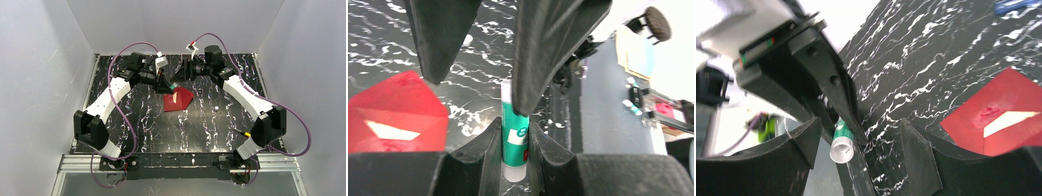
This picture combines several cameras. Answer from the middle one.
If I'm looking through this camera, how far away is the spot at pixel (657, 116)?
The picture puts the spot at pixel (657, 116) at a depth of 28.4 in.
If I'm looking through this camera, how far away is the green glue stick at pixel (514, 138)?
The picture puts the green glue stick at pixel (514, 138) at a depth of 4.6 in.
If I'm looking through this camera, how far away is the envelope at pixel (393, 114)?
The picture puts the envelope at pixel (393, 114) at a depth of 12.6 in.
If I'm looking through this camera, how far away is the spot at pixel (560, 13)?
The picture puts the spot at pixel (560, 13) at a depth of 3.1 in.
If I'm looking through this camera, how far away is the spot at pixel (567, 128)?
The picture puts the spot at pixel (567, 128) at a depth of 19.8 in.
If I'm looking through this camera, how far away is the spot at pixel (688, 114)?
The picture puts the spot at pixel (688, 114) at a depth of 32.6 in.
